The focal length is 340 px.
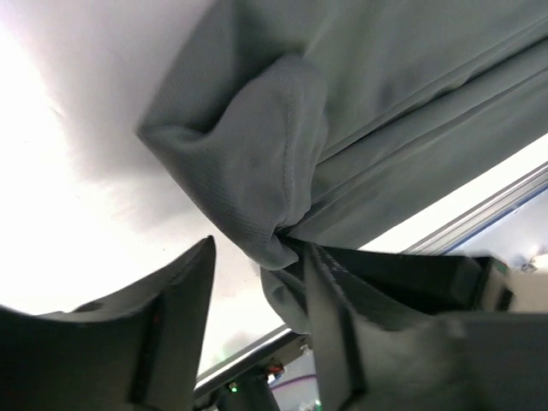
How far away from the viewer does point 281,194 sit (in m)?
0.157

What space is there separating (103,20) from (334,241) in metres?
0.201

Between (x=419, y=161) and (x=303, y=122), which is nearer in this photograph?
(x=303, y=122)

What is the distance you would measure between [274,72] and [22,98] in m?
0.088

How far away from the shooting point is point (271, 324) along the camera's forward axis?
33.9 centimetres

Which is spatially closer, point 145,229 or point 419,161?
point 145,229

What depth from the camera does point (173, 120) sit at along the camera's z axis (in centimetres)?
14.0

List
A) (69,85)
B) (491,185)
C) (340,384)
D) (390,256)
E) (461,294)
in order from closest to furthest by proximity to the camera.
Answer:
1. (340,384)
2. (69,85)
3. (461,294)
4. (390,256)
5. (491,185)

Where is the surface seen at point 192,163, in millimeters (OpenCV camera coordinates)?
(-32, -18, 132)

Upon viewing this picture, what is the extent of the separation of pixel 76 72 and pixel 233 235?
88 mm

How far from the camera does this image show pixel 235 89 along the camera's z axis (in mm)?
142

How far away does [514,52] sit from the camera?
0.702ft

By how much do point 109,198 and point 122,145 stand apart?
0.095 feet

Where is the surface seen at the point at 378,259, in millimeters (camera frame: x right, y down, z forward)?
(54, 26, 171)

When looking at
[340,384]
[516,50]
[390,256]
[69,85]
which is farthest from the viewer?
[516,50]

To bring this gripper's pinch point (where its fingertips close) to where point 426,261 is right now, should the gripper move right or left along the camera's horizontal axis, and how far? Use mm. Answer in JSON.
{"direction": "right", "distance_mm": 76}

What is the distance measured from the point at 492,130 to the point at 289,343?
287 mm

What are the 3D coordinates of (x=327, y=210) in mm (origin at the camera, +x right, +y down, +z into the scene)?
(37, 2, 229)

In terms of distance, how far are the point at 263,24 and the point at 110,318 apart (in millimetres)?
117

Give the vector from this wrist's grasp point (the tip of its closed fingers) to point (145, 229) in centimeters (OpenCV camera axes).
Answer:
(-6.1, -0.6, 2.6)

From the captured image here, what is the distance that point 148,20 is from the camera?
11.2 cm

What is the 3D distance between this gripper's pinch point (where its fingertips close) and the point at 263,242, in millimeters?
20

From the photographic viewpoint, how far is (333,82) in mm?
163

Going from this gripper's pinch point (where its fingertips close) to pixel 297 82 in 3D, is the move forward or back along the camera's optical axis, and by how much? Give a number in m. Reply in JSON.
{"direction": "back", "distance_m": 0.020}

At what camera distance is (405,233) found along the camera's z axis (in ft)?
1.103

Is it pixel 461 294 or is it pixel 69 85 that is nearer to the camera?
pixel 69 85

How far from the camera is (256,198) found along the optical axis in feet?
0.494
